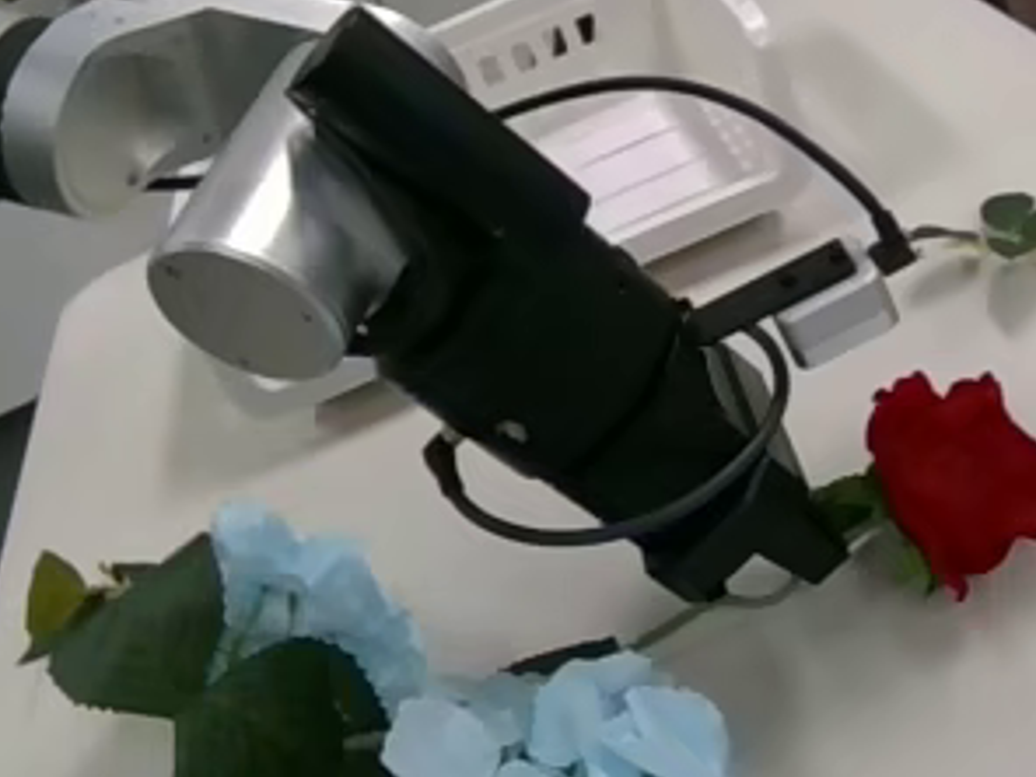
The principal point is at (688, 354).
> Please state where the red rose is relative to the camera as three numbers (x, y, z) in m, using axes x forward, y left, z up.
(0.521, -0.102, -0.046)
